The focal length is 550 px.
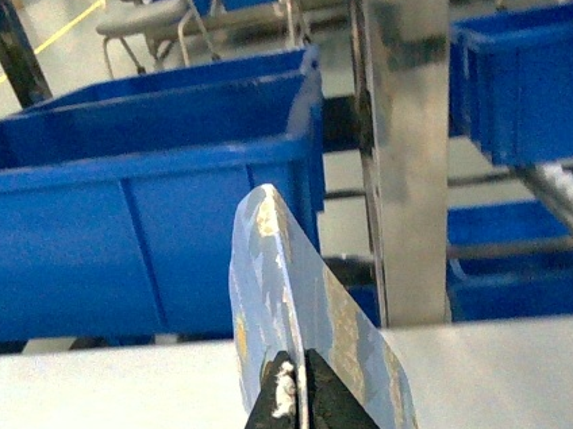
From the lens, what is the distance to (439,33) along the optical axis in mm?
270

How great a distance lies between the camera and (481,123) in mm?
766

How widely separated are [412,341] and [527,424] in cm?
8.2

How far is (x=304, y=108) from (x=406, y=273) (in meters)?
0.192

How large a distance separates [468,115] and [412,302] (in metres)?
0.548

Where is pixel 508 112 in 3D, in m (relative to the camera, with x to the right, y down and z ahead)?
(0.285, -0.131, 0.729)

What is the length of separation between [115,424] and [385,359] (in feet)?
0.834

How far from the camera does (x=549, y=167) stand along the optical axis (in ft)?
2.408

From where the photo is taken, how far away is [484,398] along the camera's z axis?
0.318 m

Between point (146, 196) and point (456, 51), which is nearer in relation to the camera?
point (146, 196)

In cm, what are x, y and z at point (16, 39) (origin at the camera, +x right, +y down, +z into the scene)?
(-51.0, -33.3, 101.5)

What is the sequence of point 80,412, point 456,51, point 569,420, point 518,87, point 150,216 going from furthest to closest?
point 456,51 → point 518,87 → point 150,216 → point 80,412 → point 569,420

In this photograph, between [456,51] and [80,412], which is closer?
[80,412]

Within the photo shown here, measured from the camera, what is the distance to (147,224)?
16.98 inches

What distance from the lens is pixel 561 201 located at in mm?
670

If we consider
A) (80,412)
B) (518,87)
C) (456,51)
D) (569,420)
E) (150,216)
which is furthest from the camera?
(456,51)

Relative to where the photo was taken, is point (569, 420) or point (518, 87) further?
point (518, 87)

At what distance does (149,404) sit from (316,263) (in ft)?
0.867

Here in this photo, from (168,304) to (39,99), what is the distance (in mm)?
806

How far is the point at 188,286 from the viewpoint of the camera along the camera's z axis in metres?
0.453

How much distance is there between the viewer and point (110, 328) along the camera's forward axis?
1.569ft

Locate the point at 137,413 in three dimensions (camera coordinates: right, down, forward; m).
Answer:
(-0.100, 0.134, 0.351)

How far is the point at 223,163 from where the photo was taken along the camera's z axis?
398 mm
